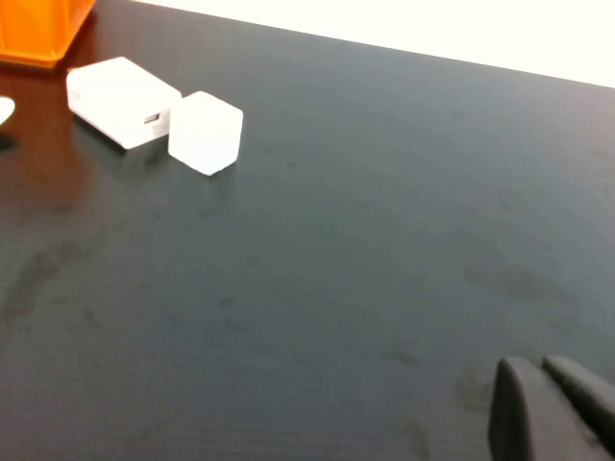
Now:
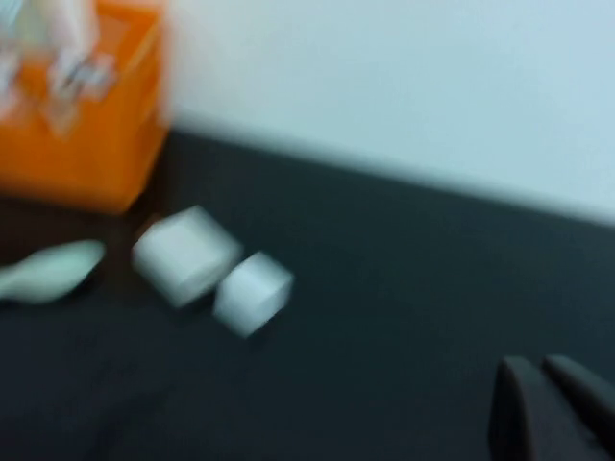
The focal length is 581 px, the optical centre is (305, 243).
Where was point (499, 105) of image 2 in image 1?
out of view
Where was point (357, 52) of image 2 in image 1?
out of view
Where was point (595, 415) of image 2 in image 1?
on the gripper
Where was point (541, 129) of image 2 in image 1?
out of view
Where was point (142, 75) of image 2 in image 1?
out of view
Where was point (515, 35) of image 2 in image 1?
out of view
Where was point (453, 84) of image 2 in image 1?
out of view
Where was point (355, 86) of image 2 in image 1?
out of view
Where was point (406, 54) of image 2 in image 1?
out of view
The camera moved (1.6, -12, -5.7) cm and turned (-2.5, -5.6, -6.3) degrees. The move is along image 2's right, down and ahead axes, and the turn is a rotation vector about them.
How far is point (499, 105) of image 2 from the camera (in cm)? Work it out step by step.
Same point in image 1: out of view, so can't triangulate
Depth by eye ≈ 52.9 cm
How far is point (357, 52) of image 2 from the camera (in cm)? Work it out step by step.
Same point in image 1: out of view, so can't triangulate
Depth by eye ≈ 50.7 cm
